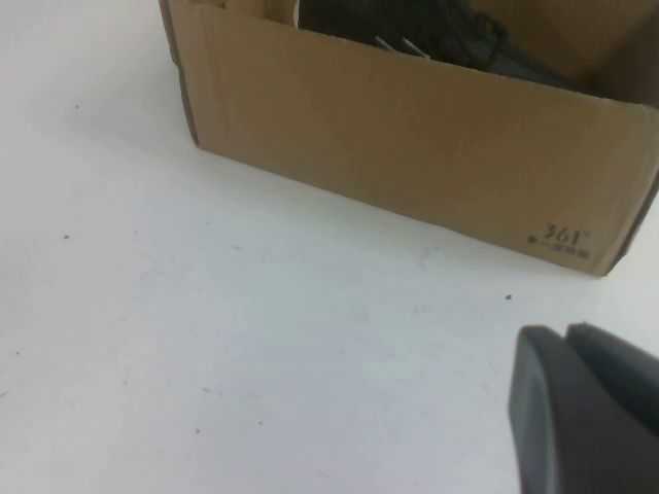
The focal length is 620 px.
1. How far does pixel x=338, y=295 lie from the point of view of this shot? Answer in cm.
The camera is 37.4 cm from pixel x=338, y=295.
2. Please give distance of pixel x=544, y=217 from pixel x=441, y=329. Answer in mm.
I get 87 mm.
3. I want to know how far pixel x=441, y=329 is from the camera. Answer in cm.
Looks like 35.1 cm.
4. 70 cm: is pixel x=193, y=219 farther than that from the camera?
no
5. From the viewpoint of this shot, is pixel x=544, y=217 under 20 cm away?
no
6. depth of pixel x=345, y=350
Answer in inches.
That's 13.6 in.
